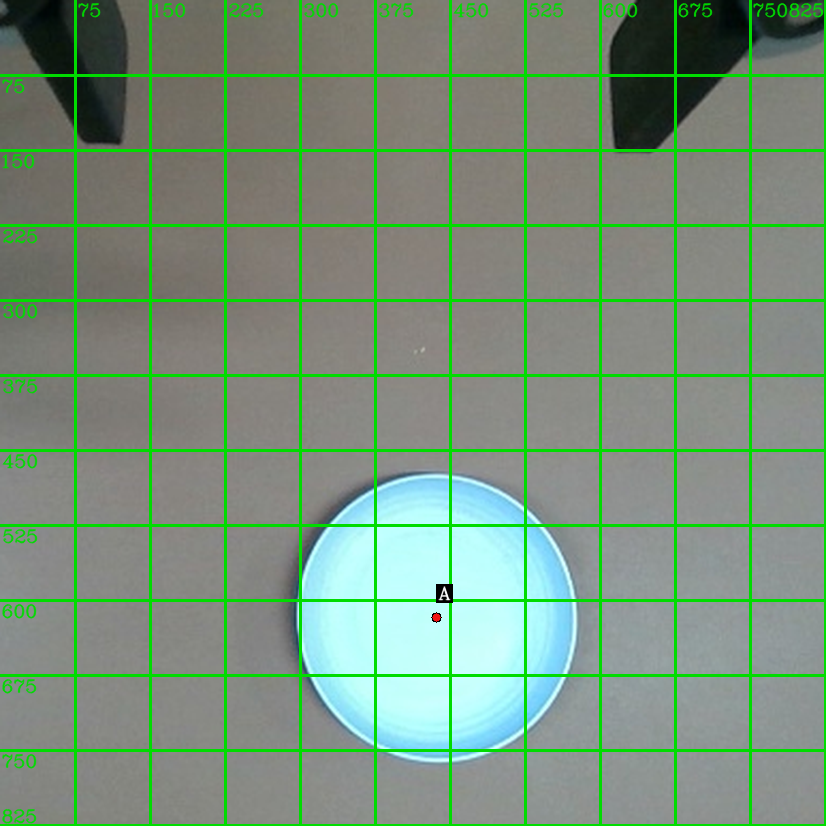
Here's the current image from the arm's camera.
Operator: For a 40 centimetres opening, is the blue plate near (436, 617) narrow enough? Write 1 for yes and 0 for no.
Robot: 1
